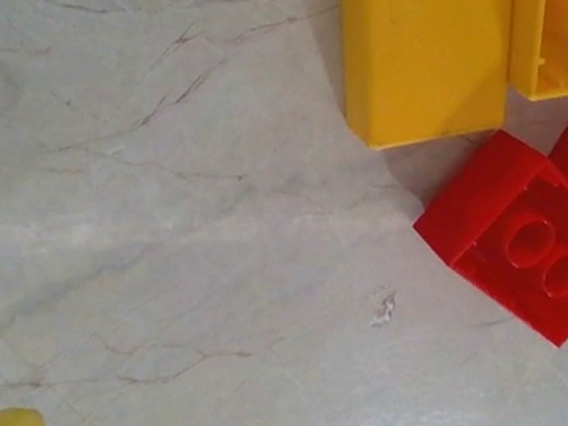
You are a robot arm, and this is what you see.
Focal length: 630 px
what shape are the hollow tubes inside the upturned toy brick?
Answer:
they're round, like short cylinders.
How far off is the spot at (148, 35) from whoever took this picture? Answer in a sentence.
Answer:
From where the picture was taken, the spot at (148, 35) is about 12.2 centimeters away.
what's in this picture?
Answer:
a few yellow and red plastic toy bricks sit toward the right side of a pale, marble-look surface with thin brownish veins, and a bit of something yellow peeks in at the bottom left corner.
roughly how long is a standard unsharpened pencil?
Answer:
it's about 19 centimetres, or seven and a half inches, long.
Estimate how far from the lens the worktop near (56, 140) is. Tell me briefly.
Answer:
The depth at the worktop near (56, 140) is 12.7 centimeters.
